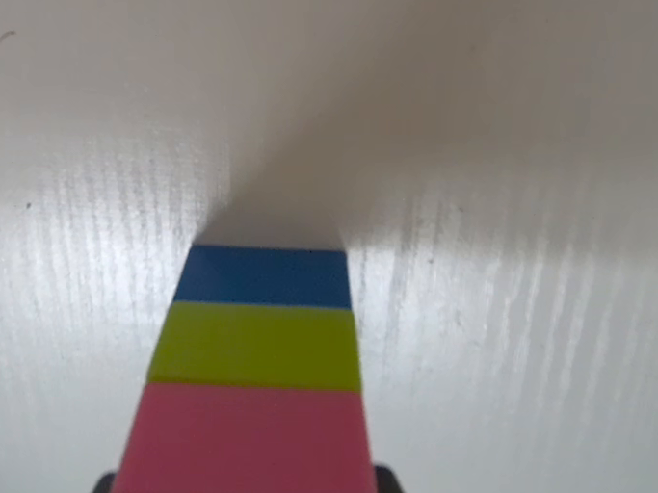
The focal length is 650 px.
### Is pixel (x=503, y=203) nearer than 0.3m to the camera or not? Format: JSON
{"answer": true}

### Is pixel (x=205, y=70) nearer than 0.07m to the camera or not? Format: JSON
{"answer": false}

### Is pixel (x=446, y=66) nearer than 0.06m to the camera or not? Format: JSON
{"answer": false}

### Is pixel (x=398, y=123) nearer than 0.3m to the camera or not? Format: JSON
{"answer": true}

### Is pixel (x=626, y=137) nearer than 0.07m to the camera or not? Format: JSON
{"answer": false}

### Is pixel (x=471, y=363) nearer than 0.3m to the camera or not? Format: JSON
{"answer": true}

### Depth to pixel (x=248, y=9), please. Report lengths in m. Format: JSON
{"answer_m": 0.112}

